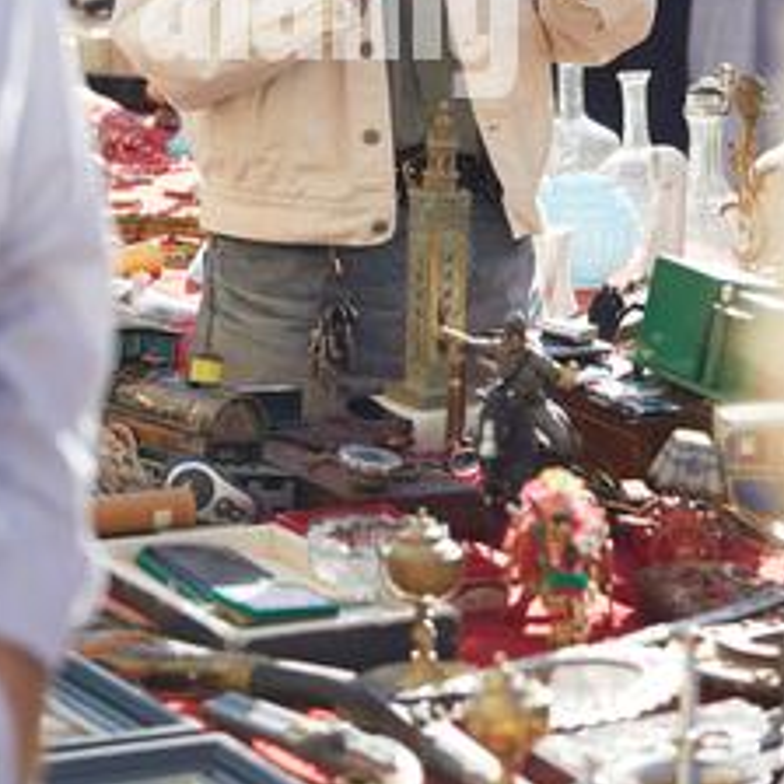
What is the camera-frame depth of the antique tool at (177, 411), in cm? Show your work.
Opposite edges: (108, 414), (264, 420)
True size parallel to the image plane ≈ 14.4 cm
Size in the image = sqrt((264 - 108)^2 + (420 - 414)^2) = 156 px
Focal length ≈ 4920 px
Distance from the camera = focal length * true size / size in the image = 4920 * 14.4 / 156 = 454.2 cm
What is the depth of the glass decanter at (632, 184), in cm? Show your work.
Opposite edges: (621, 72), (635, 278)
True size parallel to the image plane ≈ 25.2 cm
Size in the image = sqrt((635 - 621)^2 + (278 - 72)^2) = 206 px
Distance from the camera = focal length * true size / size in the image = 4920 * 25.2 / 206 = 601.9 cm
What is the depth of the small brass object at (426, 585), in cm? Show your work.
Opposite edges: (416, 512), (444, 676)
True size parallel to the image plane ≈ 12.9 cm
Size in the image = sqrt((444 - 416)^2 + (676 - 512)^2) = 166 px
Distance from the camera = focal length * true size / size in the image = 4920 * 12.9 / 166 = 382.3 cm
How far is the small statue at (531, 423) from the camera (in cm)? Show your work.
Opposite edges: (519, 318), (501, 505)
True size parallel to the image plane ≈ 16.5 cm
Size in the image = sqrt((519 - 501)^2 + (505 - 318)^2) = 188 px
Distance from the camera = focal length * true size / size in the image = 4920 * 16.5 / 188 = 431.8 cm
